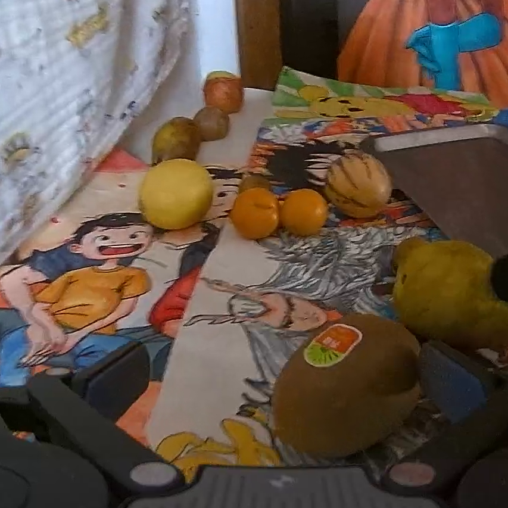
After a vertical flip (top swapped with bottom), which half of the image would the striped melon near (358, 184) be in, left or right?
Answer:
right
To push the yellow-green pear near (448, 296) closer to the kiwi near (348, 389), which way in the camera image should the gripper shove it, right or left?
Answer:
left
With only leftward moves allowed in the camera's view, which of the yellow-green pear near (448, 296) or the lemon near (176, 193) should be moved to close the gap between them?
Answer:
the yellow-green pear
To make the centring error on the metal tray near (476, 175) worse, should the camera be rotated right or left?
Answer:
left
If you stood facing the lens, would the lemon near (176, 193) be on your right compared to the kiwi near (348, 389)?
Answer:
yes
